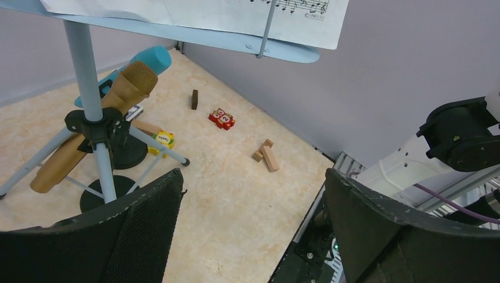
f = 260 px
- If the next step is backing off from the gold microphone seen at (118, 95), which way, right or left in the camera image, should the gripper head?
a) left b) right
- b
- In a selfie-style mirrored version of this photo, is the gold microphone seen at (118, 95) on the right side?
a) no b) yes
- b
